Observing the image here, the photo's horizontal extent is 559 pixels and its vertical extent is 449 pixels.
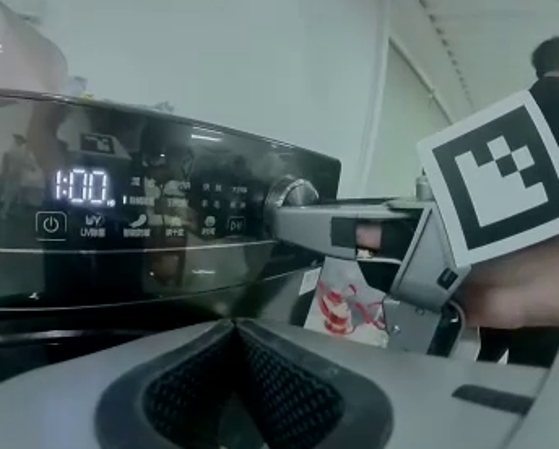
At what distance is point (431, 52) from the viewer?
2243 millimetres

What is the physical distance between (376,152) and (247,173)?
2.170 metres

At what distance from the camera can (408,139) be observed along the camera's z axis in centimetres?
255.9

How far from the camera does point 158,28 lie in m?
0.635

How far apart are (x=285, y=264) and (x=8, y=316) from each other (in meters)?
0.245

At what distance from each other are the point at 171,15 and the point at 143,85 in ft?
0.952

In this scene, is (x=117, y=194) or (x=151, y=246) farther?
(x=151, y=246)

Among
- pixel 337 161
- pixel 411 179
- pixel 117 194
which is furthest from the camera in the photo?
pixel 411 179

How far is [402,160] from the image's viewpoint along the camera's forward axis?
2.561 metres

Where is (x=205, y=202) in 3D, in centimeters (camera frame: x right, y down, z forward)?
(-5.5, -1.6, 17.6)

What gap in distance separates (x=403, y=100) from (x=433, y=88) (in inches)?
40.30

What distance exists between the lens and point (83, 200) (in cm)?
11.6

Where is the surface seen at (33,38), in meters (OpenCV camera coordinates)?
(-0.211, -0.167, 0.113)

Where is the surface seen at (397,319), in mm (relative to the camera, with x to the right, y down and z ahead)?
(78, 62, 155)

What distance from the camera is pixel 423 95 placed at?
2.655 m

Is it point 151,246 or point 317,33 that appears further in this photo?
point 317,33

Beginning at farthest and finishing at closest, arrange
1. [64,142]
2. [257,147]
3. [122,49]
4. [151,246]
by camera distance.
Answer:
1. [122,49]
2. [257,147]
3. [151,246]
4. [64,142]

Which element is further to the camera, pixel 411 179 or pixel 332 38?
pixel 411 179

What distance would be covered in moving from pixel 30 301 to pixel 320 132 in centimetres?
143.4

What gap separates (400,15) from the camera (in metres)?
1.678

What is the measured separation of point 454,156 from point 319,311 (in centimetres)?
71.0

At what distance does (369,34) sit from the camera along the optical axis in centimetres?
145.9

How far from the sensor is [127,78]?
2.085 ft
